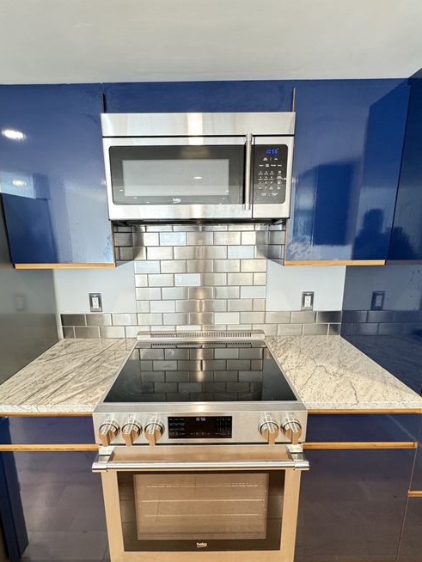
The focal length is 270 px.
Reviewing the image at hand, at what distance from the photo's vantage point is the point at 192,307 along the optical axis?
1.70 meters

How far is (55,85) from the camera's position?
1237 mm

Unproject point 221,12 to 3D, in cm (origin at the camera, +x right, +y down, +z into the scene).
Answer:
(3, -84, 89)

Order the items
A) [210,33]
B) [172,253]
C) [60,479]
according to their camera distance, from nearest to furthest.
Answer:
[210,33] < [60,479] < [172,253]

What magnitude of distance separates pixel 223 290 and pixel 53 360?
1.02m

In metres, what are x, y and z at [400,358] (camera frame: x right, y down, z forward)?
(0.86, 0.36, 1.27)

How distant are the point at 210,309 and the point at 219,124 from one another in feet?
3.26

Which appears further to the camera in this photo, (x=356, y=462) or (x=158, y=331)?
(x=158, y=331)

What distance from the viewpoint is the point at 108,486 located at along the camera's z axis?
1.07 meters

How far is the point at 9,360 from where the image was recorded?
125cm

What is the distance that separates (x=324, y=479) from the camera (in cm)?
118

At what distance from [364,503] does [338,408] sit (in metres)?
0.50

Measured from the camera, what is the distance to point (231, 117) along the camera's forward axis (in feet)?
4.00

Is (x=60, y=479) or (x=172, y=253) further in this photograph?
(x=172, y=253)

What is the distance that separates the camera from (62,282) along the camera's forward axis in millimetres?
1669

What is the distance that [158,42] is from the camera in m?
1.02

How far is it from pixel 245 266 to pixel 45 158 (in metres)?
1.17

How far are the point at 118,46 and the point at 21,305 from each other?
1.22 meters

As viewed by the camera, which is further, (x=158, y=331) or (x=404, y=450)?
(x=158, y=331)

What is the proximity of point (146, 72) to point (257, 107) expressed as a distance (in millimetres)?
505

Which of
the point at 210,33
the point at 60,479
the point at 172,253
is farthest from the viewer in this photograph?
the point at 172,253

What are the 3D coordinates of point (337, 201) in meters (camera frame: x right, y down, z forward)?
(0.61, -0.38, 1.36)

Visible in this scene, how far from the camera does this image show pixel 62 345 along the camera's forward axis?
5.38 ft
